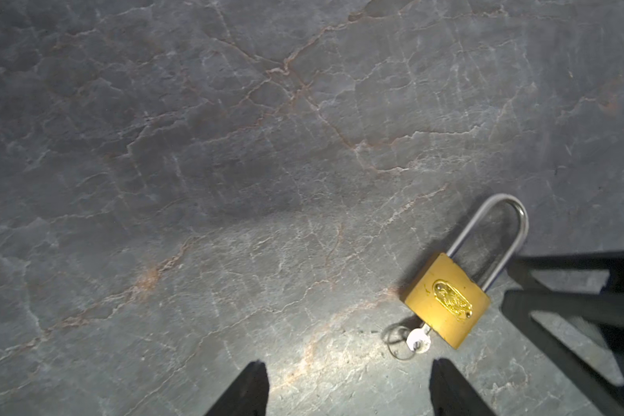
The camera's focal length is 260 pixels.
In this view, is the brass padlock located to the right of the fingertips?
Yes.
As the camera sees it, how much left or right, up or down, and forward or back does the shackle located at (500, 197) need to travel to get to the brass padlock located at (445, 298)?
Left 5.0 cm / down 6.9 cm / back 1.9 cm.
